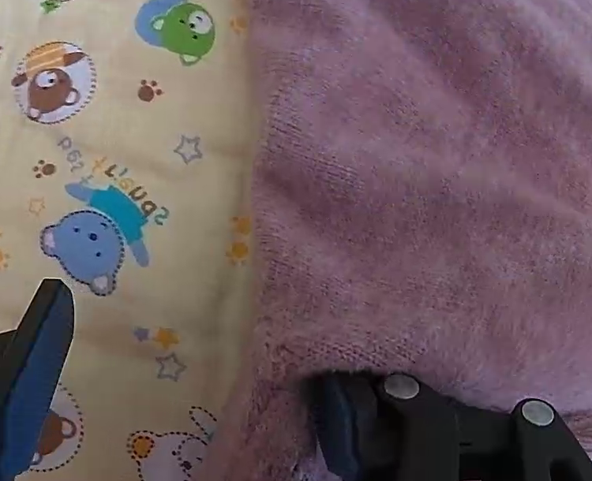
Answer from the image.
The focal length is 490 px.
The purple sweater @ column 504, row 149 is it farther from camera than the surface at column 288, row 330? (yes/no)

Yes.

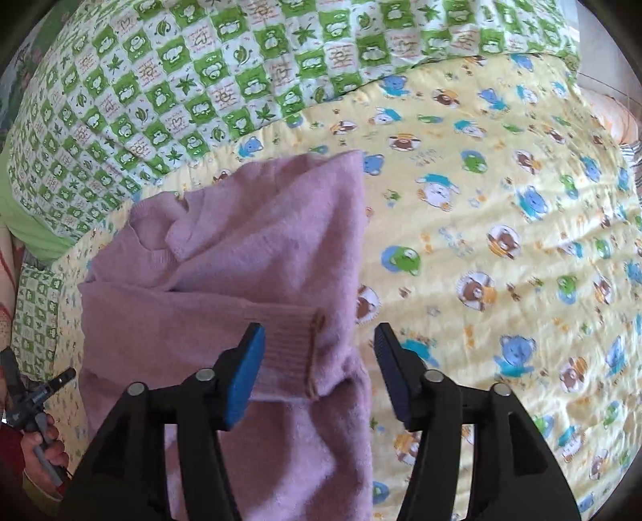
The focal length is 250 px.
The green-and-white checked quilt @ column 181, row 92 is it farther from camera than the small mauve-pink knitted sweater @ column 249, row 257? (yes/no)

Yes.

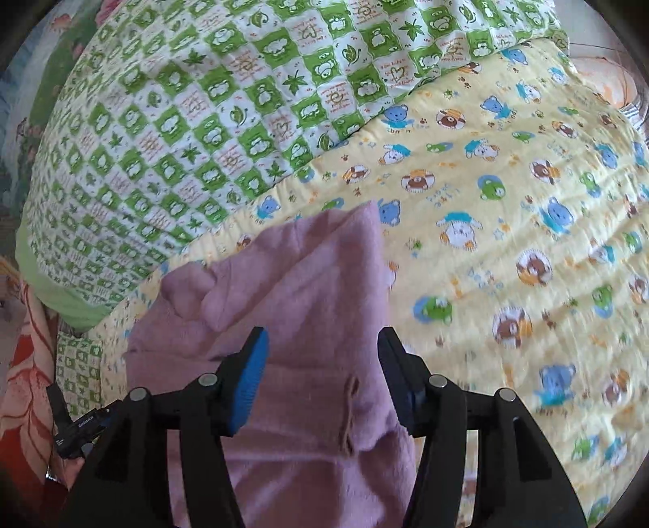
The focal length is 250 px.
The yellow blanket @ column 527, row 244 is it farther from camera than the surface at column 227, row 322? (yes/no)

No.

